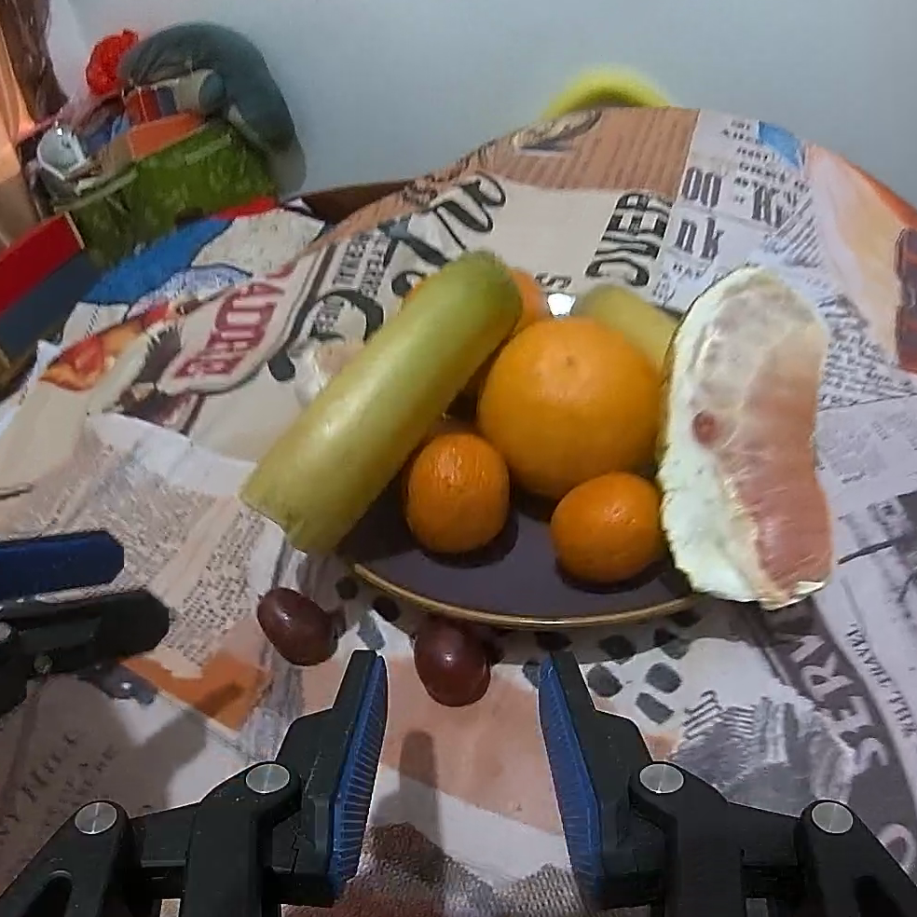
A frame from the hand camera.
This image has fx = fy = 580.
**If the robot picked up the peeled pomelo wedge at <750, 445>, which horizontal direction would it need to carry it to reach the long gourd at <382, 403>?**
left

**Is the long gourd at <382, 403> narrower than a width of 1 cm? (yes/no)**
no

